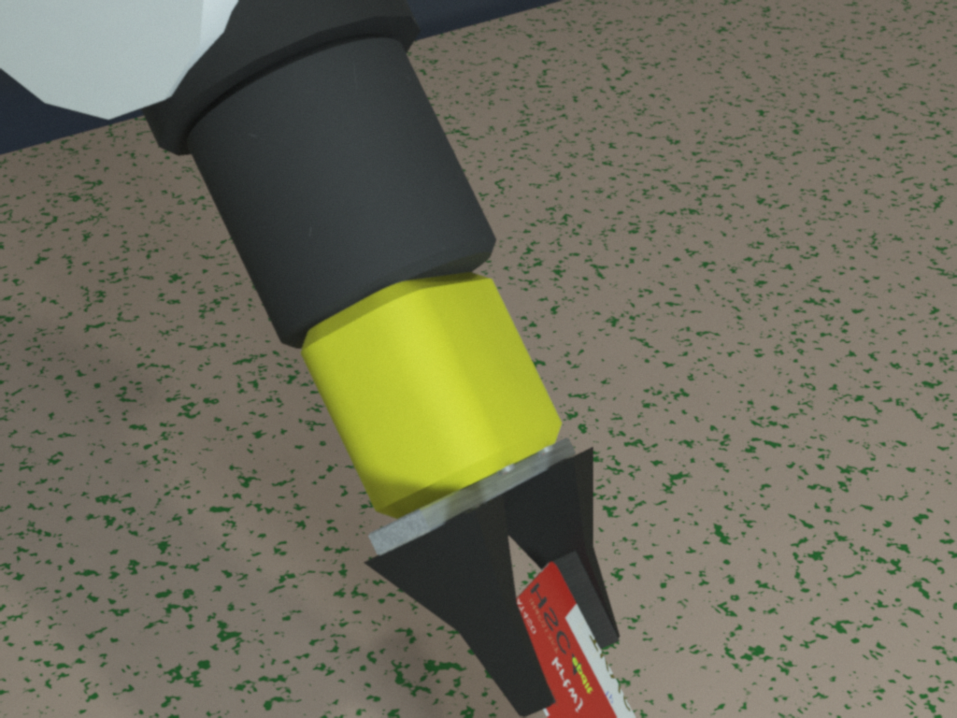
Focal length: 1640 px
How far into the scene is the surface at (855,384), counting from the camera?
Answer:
772 mm.
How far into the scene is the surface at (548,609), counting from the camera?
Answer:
459 mm.
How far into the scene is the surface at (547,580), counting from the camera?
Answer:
468 mm.
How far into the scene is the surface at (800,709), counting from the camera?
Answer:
594 mm.
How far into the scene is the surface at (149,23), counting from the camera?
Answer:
428 mm.
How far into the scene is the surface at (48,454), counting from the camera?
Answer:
729 mm.
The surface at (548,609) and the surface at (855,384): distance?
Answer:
355 mm.
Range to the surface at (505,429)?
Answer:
436 mm.
